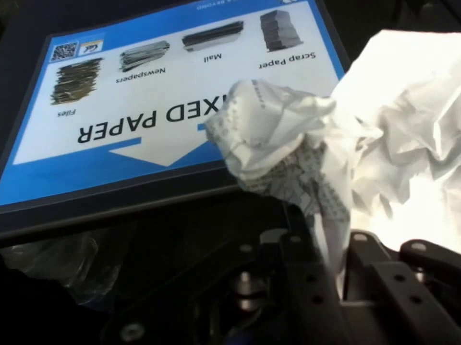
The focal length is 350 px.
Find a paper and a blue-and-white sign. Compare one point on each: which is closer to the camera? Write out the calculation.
Paper: at (407, 158), depth: about 16.3 cm
Blue-and-white sign: at (138, 74), depth: about 32.5 cm
Depths: 16.3 < 32.5
Answer: paper
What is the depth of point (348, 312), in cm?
9.1
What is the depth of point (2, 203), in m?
0.268
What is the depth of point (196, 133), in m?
0.267
